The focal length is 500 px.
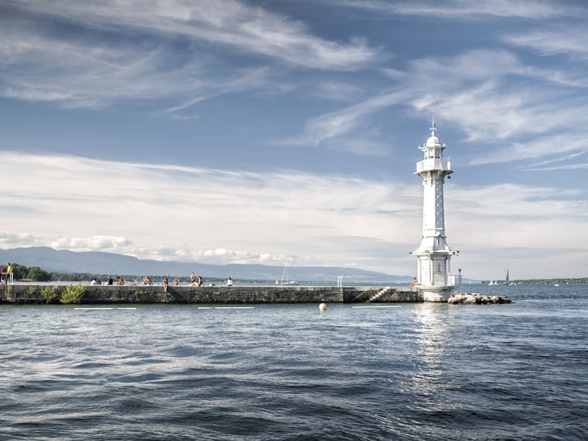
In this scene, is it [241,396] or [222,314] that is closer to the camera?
[241,396]

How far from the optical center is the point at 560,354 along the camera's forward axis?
56.3ft

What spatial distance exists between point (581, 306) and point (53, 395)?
56076 mm

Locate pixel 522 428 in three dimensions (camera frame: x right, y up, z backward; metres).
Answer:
(4.01, -3.64, -8.68)

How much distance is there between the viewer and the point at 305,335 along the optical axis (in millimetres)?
22072

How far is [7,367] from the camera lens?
13.8m

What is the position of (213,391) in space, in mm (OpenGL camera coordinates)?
(-1793, -3818, -11299)

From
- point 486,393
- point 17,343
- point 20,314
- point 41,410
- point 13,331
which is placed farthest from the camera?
point 20,314

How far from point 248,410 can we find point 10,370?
7464mm

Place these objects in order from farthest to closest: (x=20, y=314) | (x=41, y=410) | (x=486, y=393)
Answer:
(x=20, y=314) → (x=486, y=393) → (x=41, y=410)

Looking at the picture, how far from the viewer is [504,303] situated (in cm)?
5546

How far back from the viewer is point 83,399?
10.4 metres

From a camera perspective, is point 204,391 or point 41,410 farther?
point 204,391

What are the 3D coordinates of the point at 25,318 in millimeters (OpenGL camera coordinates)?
(-15265, -5585, -29115)

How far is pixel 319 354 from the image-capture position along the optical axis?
16762mm

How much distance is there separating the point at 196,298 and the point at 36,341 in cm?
2451

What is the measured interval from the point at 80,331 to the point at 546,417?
1967 centimetres

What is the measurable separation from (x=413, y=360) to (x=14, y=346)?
13.7 metres

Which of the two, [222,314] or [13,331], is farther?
[222,314]

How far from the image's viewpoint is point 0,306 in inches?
1472

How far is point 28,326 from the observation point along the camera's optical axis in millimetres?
24777

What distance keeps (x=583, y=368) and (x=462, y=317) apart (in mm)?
19856

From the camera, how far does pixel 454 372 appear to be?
13758mm
